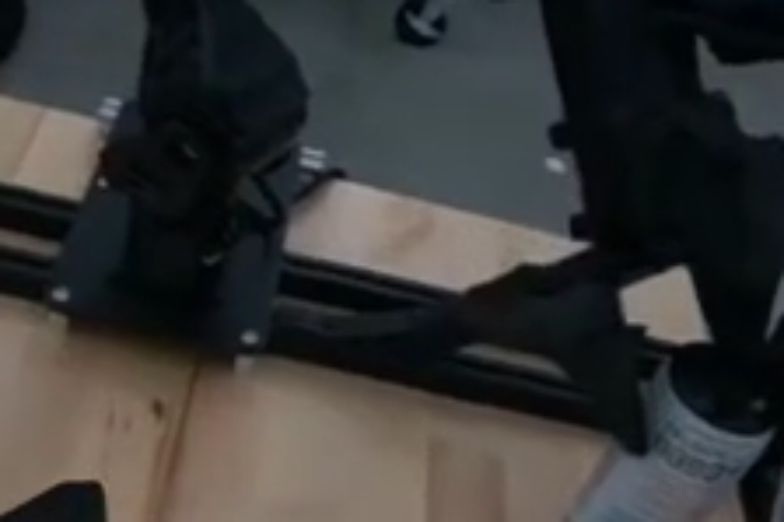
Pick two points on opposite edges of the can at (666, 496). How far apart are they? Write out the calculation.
True size ~ 5.3 cm
Edge pixels: (606, 459), (704, 520)
Size in pixels = sqrt((704 - 606)**2 + (520 - 459)**2) = 115 px
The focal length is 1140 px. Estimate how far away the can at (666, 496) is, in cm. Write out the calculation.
Depth = focal length * true size / size in pixels = 1140 * 5.3 / 115 = 52.5 cm
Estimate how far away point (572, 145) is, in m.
0.474
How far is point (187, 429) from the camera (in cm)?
61.4
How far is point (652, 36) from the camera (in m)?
0.436
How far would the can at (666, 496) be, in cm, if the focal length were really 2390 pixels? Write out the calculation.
Depth = focal length * true size / size in pixels = 2390 * 5.3 / 115 = 110.1 cm
